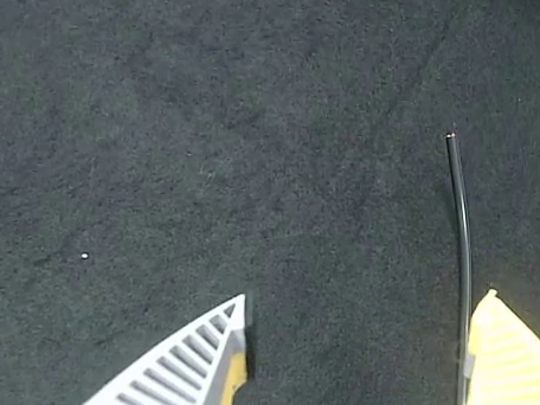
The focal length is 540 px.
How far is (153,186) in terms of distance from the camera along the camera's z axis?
232mm

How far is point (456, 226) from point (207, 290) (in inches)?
4.59

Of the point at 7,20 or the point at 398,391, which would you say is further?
the point at 7,20

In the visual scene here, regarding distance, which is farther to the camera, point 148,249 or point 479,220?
point 479,220

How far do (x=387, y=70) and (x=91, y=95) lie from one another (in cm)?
14.5

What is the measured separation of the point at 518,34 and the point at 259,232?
0.192 meters

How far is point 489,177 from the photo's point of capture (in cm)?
25.9

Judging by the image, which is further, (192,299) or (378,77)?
(378,77)

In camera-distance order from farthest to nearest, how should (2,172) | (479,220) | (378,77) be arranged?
(378,77), (479,220), (2,172)

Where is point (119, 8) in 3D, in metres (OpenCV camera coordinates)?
(-0.074, -0.095, 0.269)

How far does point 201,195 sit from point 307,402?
0.311 feet

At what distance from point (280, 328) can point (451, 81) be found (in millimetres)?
160

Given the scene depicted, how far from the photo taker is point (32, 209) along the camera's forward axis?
0.721ft

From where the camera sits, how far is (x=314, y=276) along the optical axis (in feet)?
0.738

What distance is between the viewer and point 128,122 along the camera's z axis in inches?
9.56

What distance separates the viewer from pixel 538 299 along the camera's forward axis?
0.235 meters

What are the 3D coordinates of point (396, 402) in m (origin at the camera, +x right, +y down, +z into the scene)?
(0.049, 0.078, 0.208)

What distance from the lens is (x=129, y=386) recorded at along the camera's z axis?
96 mm

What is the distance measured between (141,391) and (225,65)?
7.72 inches

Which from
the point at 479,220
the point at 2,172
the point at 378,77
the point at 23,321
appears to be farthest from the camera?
the point at 378,77

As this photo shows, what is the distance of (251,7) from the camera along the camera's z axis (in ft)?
0.924

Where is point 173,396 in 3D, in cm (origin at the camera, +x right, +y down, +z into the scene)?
(-1.7, 3.4, 9.4)

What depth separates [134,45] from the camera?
0.261 metres
